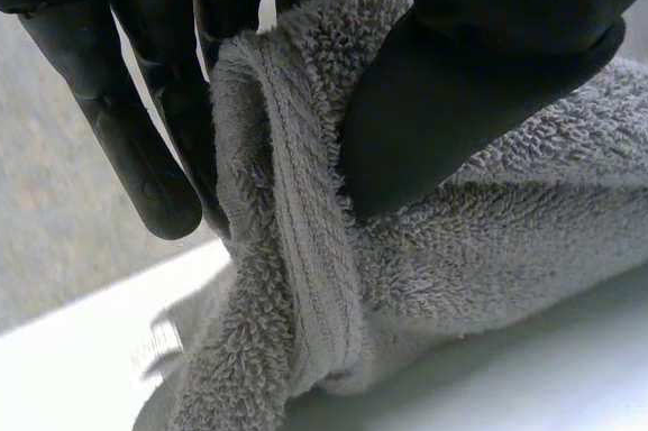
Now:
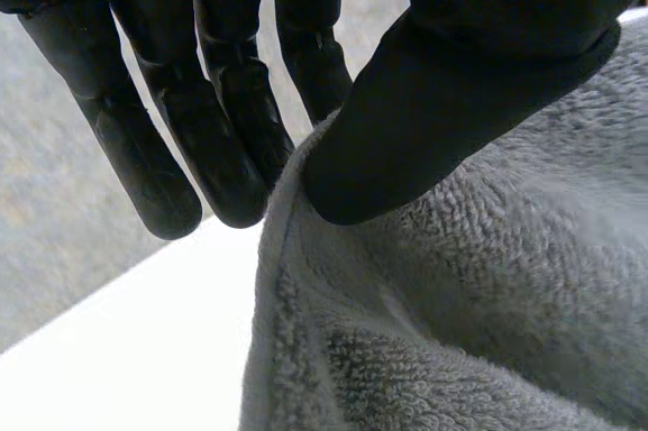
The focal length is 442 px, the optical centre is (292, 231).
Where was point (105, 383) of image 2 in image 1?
[62, 373]
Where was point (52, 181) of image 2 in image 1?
[69, 172]
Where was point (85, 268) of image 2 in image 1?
[88, 267]
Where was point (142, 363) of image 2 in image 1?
[105, 357]
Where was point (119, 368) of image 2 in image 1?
[82, 361]
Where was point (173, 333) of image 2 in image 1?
[147, 332]
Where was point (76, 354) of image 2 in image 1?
[50, 345]
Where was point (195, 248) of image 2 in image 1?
[200, 260]
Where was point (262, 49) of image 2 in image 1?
hidden
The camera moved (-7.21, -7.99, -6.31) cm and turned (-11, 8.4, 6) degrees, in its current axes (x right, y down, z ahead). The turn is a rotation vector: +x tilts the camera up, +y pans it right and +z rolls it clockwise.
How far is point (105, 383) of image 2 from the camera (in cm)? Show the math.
Match in image 1: (62, 373)
Lens distortion: small
Corrected for the turn = (62, 373) rotated by (11, -8.4, -6) degrees = (-1, 319)
Shift in x = -1 - 105 = -106 px
Pixels from centre = -1 - 292 = -293 px
Depth = (focal length × move right - pixels from centre × move ahead) / shift = (442 × (-7.21) - (-293) × (-6.31)) / (-106) = (-3186.82 - 1848.83) / (-106) = -5035.65 / (-106) = 47.5 cm
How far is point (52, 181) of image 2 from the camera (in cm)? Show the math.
Match in image 1: (69, 172)
Lens distortion: small
Corrected for the turn = (69, 172) rotated by (11, -8.4, -6) degrees = (-42, 103)
Shift in x = -42 - 52 = -94 px
Pixels from centre = -42 - 292 = -334 px
Depth = (focal length × move right - pixels from centre × move ahead) / shift = (442 × (-7.21) - (-334) × (-6.31)) / (-94) = (-3186.82 - 2107.54) / (-94) = -5294.36 / (-94) = 56.3 cm
